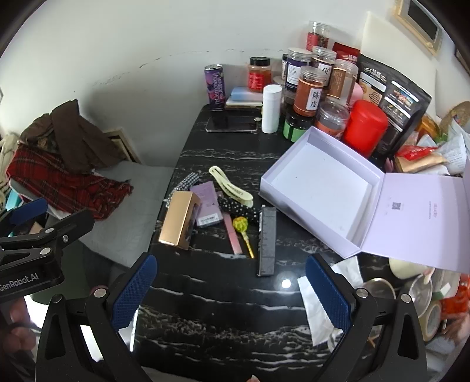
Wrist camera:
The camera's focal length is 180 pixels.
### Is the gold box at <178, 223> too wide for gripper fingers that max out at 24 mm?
yes

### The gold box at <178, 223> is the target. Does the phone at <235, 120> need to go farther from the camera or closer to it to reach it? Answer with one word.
closer

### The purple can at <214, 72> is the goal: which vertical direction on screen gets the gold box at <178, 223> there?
up

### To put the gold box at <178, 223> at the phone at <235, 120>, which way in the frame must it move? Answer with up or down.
up

